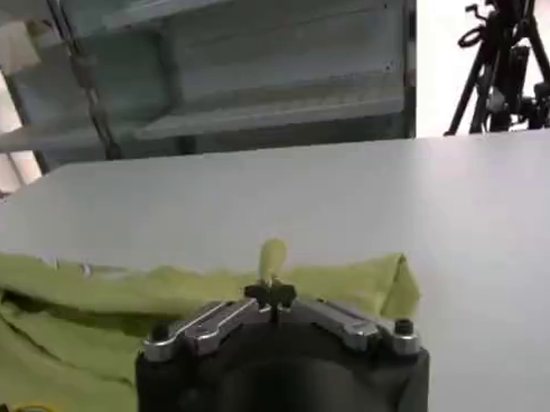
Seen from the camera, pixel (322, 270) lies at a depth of 34.4 centimeters.
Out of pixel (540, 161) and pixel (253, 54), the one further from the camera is pixel (253, 54).
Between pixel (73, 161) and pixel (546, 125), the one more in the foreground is pixel (546, 125).
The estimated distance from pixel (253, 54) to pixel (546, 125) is 98.4 centimeters.
